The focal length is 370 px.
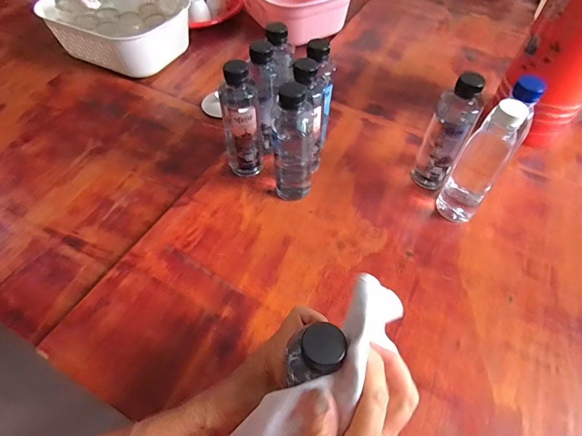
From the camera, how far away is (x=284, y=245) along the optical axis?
511mm

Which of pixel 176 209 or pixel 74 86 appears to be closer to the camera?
pixel 176 209

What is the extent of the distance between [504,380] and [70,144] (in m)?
0.742

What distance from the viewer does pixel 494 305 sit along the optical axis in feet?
1.504

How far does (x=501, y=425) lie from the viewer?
0.381 m

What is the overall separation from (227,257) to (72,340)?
203 mm

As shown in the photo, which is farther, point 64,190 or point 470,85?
point 64,190

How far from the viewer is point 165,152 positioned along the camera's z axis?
643 mm

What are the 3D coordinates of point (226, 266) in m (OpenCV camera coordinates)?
(-0.086, 0.064, 0.488)

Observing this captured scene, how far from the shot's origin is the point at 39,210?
1.853ft

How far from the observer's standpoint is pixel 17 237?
537 millimetres

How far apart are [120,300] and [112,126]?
1.234 ft

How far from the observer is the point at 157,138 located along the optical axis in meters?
0.667

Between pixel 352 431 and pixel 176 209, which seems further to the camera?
pixel 176 209

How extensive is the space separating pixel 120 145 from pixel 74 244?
20.9cm

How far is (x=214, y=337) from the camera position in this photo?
0.432 metres

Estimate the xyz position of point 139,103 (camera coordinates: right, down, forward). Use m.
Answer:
(-0.297, -0.225, 0.722)

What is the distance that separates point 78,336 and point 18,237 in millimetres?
213

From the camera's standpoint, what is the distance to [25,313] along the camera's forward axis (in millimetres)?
461

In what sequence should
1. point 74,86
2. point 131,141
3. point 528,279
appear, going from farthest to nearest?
point 74,86 > point 131,141 > point 528,279

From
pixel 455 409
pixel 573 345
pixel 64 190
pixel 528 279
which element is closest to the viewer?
pixel 455 409

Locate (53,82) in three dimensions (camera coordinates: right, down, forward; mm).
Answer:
(-499, -284, 771)

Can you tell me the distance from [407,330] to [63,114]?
711 mm
